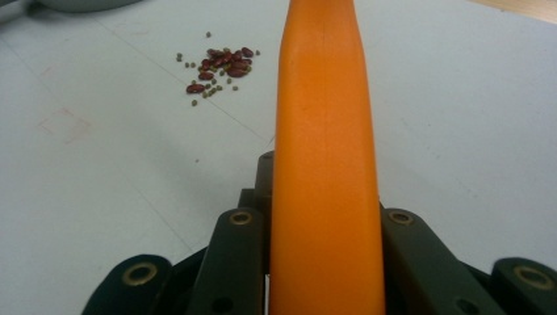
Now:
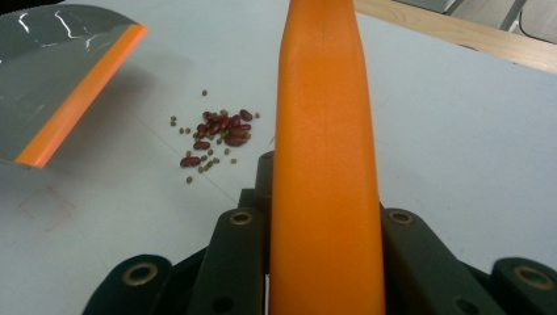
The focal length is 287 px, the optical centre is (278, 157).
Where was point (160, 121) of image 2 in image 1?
[168, 58]
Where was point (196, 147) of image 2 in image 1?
[201, 78]
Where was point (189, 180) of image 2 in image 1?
[194, 103]
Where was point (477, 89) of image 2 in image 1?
[464, 32]
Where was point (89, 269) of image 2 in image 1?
[105, 171]
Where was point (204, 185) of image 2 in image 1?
[208, 108]
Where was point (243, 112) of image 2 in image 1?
[245, 49]
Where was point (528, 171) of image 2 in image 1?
[504, 96]
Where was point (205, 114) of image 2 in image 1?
[209, 51]
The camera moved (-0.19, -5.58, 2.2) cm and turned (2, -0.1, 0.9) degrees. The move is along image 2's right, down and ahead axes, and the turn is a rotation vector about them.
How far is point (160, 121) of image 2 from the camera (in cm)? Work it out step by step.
Match in image 1: (168, 58)
Lens distortion: small
Corrected for the turn = (168, 58) rotated by (-2, 0.1, -0.9) degrees = (168, 71)
Parallax in y = 71 - 121 = -50 px
Pixels from centre = 71 - 157 = -86 px
Depth = (focal length * move down - pixels from centre * move ahead) / parallax = (287 * (-5.58) - (-86) * 2.2) / (-50) = (-1601.46 - (-189.2)) / (-50) = -1412.26 / (-50) = 28.2 cm
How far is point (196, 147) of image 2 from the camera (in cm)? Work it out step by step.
Match in image 1: (201, 78)
Lens distortion: small
Corrected for the turn = (201, 78) rotated by (-2, 0.1, -0.9) degrees = (201, 90)
Parallax in y = 90 - 147 = -57 px
Pixels from centre = 90 - 157 = -67 px
Depth = (focal length * move down - pixels from centre * move ahead) / parallax = (287 * (-5.58) - (-67) * 2.2) / (-57) = (-1601.46 - (-147.4)) / (-57) = -1454.06 / (-57) = 25.5 cm
